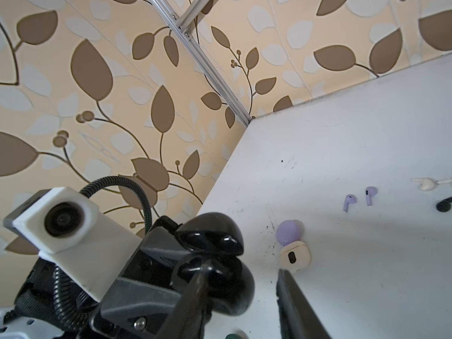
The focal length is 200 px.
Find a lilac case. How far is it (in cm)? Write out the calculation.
Pixel: (289, 232)
Edges: (276, 236), (301, 226)
Size in the image = √((301 - 276)² + (236 - 226)²) = 27 px
Real size ≈ 5.2 cm
Distance = focal length × real size / size in the image = 200 × 5.2 / 27 = 38.5 cm
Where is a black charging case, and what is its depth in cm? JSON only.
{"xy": [227, 291], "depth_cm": 10.0}
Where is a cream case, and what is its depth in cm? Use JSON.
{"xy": [295, 257], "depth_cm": 34.5}
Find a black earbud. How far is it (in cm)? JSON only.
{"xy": [446, 204], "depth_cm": 27.4}
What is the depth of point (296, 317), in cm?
6.6
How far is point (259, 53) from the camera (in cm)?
67.7
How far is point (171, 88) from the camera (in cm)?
72.3
